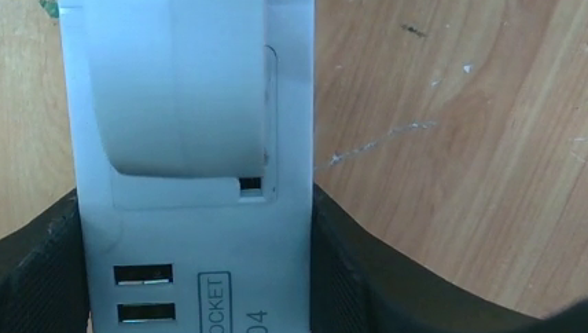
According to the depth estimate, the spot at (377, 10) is 0.14 m from the camera.
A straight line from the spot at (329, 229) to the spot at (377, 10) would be 0.06 m long.
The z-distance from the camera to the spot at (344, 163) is 0.16 m.
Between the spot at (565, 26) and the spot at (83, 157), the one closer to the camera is the spot at (83, 157).
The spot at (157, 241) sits 0.12 m from the camera.
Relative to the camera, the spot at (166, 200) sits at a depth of 0.12 m.
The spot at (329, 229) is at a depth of 0.11 m.
